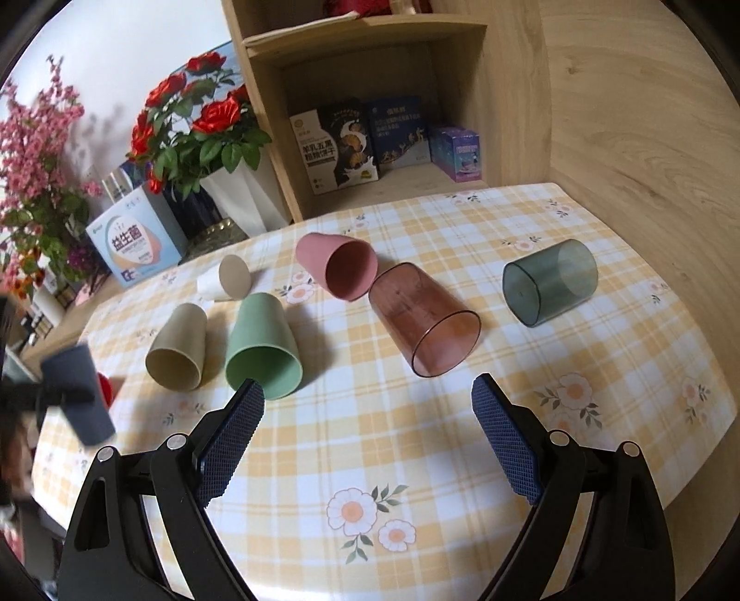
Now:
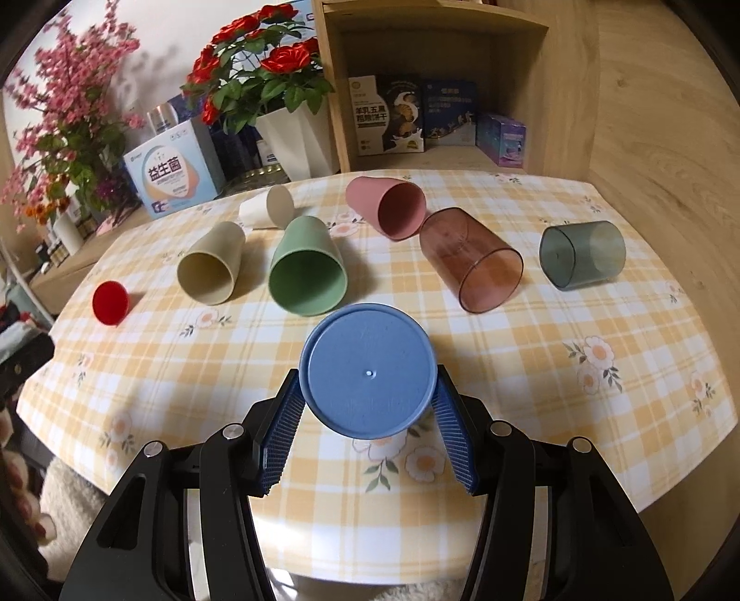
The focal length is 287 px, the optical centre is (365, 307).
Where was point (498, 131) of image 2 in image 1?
[450, 146]
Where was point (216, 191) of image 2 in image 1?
[179, 254]
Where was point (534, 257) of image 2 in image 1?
[498, 293]
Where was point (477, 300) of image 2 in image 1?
[437, 360]
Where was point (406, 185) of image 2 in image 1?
[352, 243]
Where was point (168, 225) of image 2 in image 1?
[137, 299]
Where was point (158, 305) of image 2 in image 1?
[139, 391]
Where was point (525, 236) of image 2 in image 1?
[487, 269]
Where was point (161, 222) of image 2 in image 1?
[131, 295]
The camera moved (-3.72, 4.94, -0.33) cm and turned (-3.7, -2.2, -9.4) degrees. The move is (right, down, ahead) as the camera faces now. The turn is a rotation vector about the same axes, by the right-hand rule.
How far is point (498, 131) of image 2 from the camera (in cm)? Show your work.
Match in image 1: (450, 146)
Lens distortion: too large to triangulate
Depth by eye ≈ 51.1 cm
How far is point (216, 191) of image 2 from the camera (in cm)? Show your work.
Match in image 1: (179, 254)
Lens distortion: too large to triangulate
Depth by eye ≈ 62.2 cm
